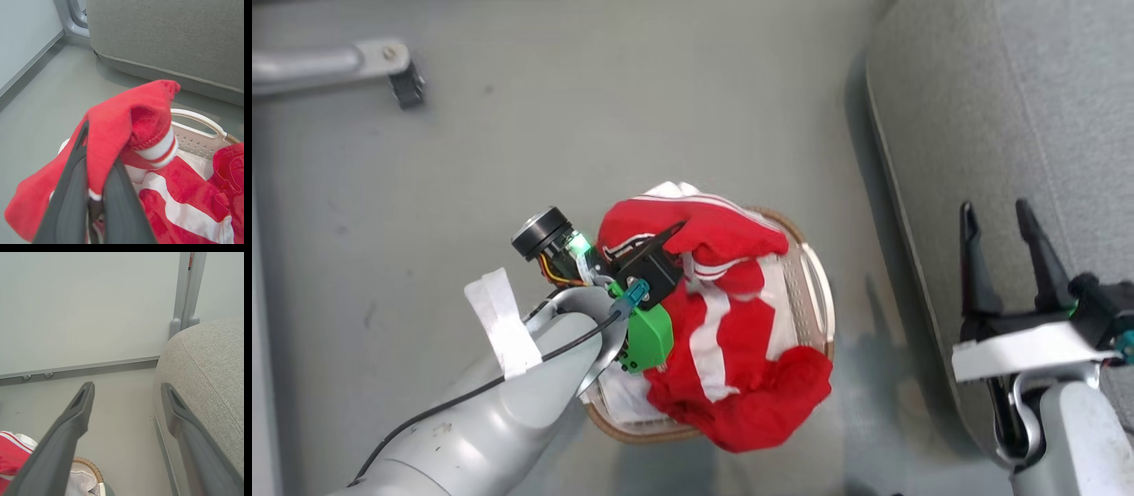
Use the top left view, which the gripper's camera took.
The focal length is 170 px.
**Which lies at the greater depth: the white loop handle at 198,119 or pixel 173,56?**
That's pixel 173,56.

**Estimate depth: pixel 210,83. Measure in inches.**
Pixel 210,83 sits about 14.8 inches away.

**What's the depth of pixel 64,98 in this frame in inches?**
Somewhere near 19.5 inches.

